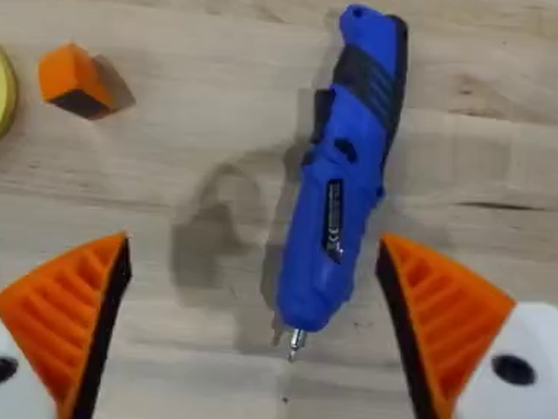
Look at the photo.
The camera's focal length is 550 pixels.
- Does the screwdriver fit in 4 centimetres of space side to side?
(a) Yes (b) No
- (b)
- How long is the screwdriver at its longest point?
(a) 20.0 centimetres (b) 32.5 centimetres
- (a)
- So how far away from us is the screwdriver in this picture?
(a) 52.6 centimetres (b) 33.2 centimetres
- (b)
